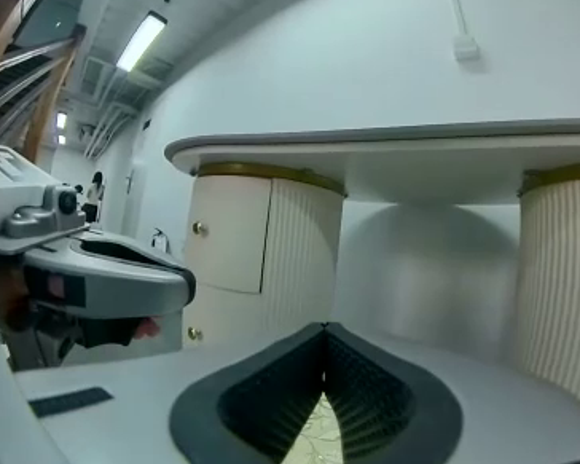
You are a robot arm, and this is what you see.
Ranking point [489, 67] and point [136, 145] by depth, the farther comes out as point [136, 145].
Between point [329, 141] and the table @ [445, 142], the more distant from the lens is point [329, 141].
The distance between the lens and point [523, 345] is 0.267 metres.
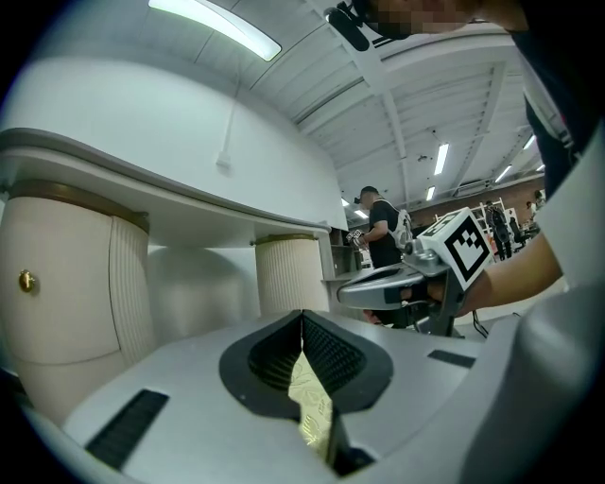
Ranking the person @ [383, 227] and point [378, 141] by depth, the farther comes out as point [378, 141].
Between point [353, 132] and point [238, 176], the more distant from the lens is point [353, 132].
The distance between the lens and point [222, 169] is 0.823 metres.
